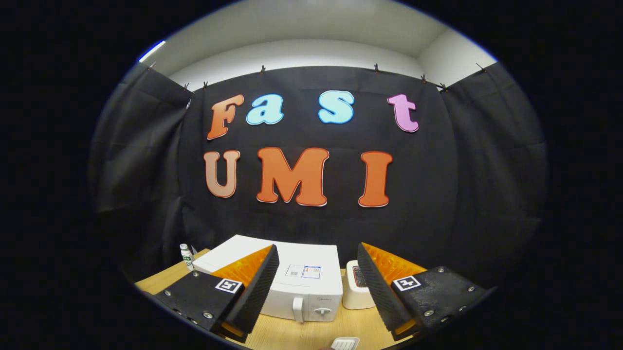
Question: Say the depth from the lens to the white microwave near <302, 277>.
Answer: 0.314 metres

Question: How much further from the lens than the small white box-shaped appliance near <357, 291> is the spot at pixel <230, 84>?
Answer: 0.461 metres

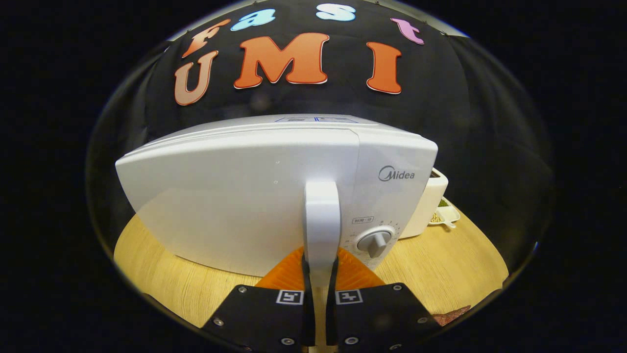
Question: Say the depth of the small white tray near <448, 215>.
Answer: 0.329 metres

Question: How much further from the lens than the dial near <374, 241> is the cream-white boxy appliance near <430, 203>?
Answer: 0.108 metres

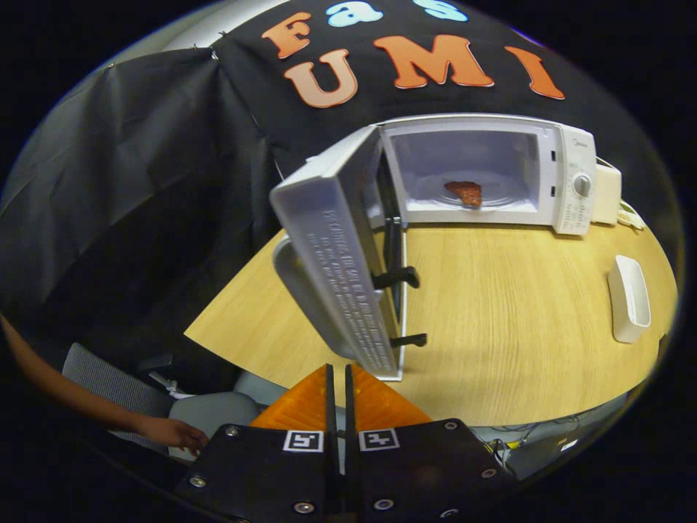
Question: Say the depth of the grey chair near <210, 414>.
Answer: 0.442 metres

